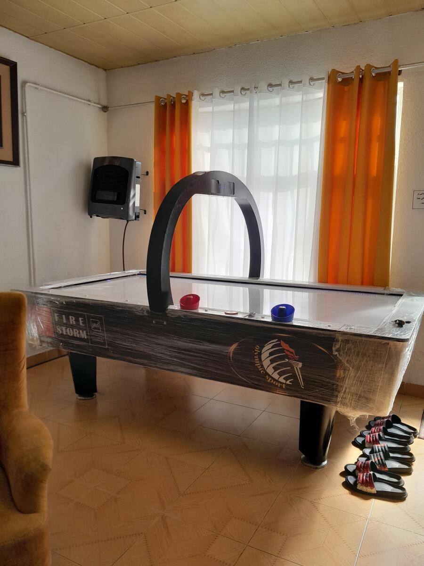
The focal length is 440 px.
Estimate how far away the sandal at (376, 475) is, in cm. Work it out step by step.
Edge pixels: (344, 468), (403, 480)
Actual span ≈ 30.4 cm
Apparent span = √((403 - 344)² + (480 - 468)²) = 60 px
Depth = focal length · actual span / apparent span = 440 · 30.4 / 60 = 222.9 cm
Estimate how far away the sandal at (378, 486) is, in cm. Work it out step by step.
Edge pixels: (344, 479), (406, 491)
Actual span ≈ 30.6 cm
Apparent span = √((406 - 344)² + (491 - 479)²) = 63 px
Depth = focal length · actual span / apparent span = 440 · 30.6 / 63 = 213.7 cm
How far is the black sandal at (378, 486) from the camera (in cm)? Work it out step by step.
Edge pixels: (344, 480), (406, 492)
Actual span ≈ 30.8 cm
Apparent span = √((406 - 344)² + (492 - 480)²) = 63 px
Depth = focal length · actual span / apparent span = 440 · 30.8 / 63 = 215.1 cm
